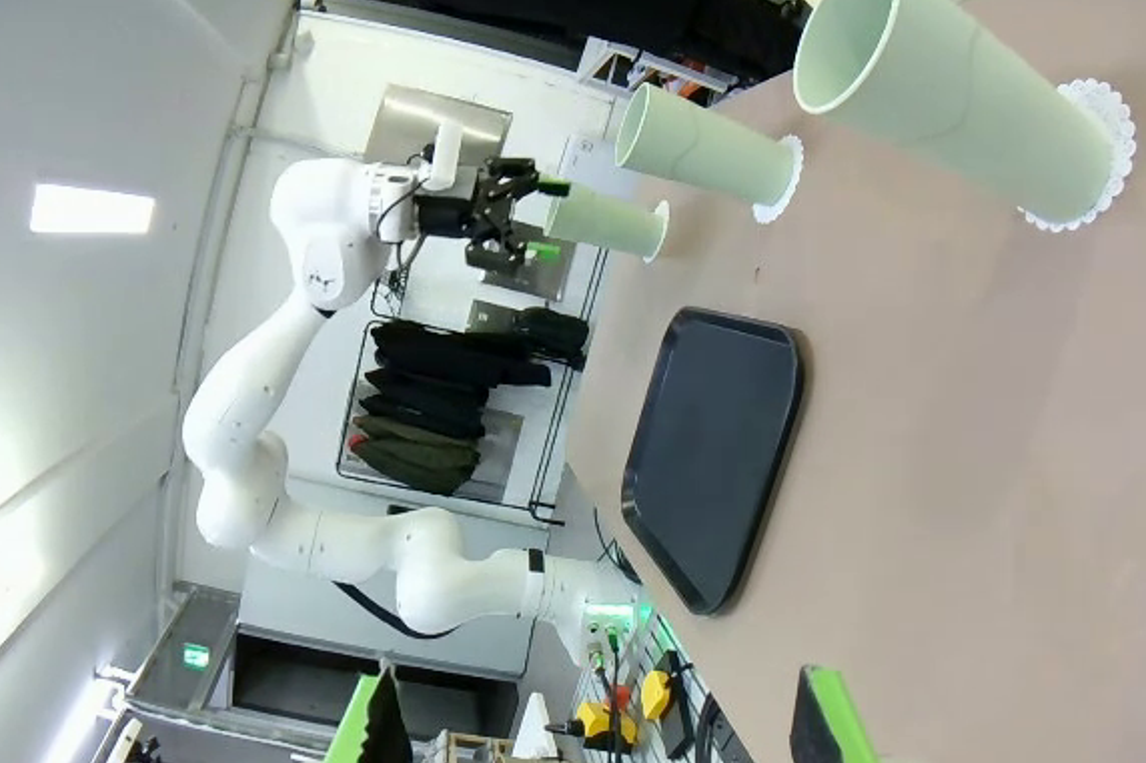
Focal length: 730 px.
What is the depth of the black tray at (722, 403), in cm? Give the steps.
True span: about 26.6 cm
Edge pixels: (670, 582), (747, 318)
Apparent span = sqrt((747 - 670)^2 + (582 - 318)^2) = 275 px
Distance from the camera = focal length * true span / apparent span = 730 * 26.6 / 275 = 70.6 cm
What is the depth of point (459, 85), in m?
3.928
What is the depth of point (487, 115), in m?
4.002
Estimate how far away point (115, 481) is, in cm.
316.6
